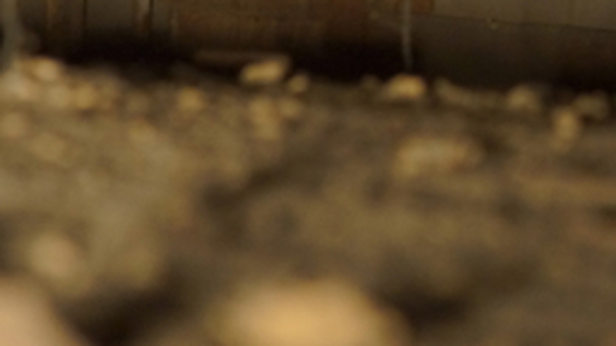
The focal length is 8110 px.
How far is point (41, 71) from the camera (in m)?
3.79
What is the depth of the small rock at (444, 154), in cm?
308.2
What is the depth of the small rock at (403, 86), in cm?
386.2
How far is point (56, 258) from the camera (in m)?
2.61
